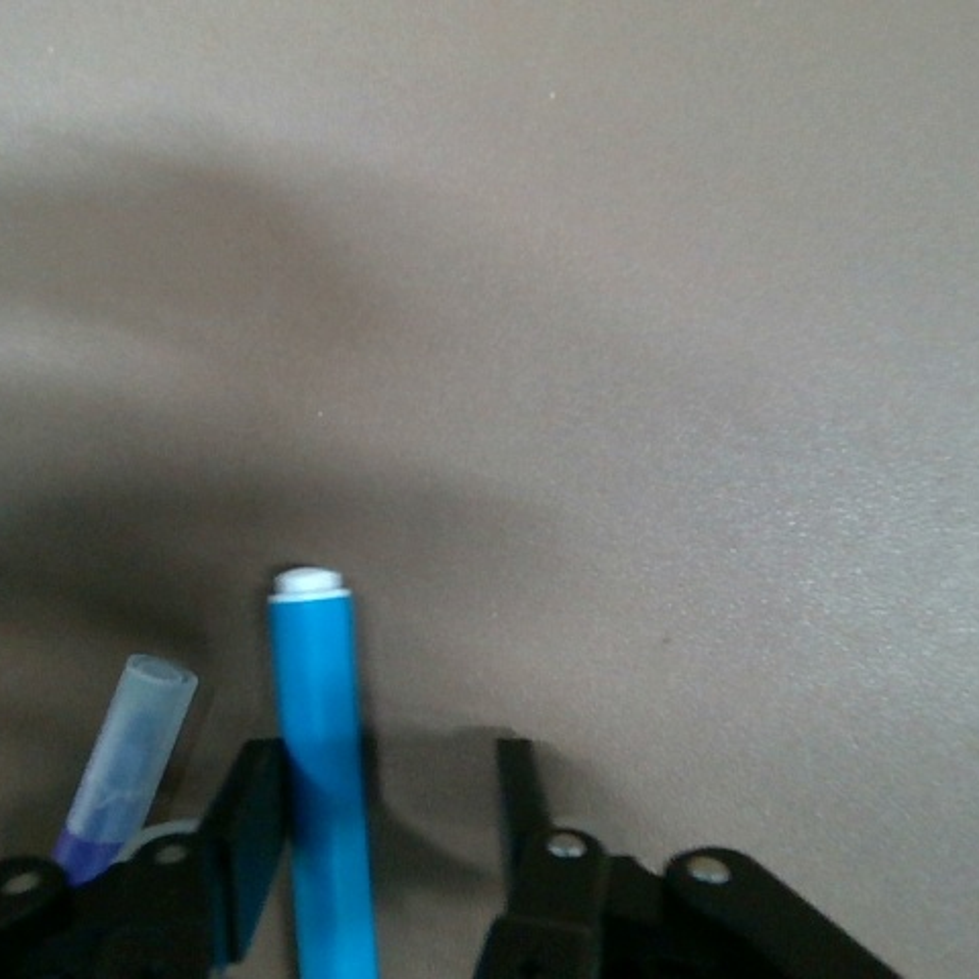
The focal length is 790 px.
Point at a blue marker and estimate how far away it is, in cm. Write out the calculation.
Pixel: (323, 798)
Edges: (292, 776), (364, 771)
Size in the image = √((364 − 292)² + (776 − 771)²) = 72 px
Physical size ≈ 1.4 cm
Distance = focal length × physical size ÷ size in the image = 790 × 1.4 ÷ 72 = 15.4 cm
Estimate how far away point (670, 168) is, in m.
0.162
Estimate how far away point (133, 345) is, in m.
0.175
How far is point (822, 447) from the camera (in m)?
0.154
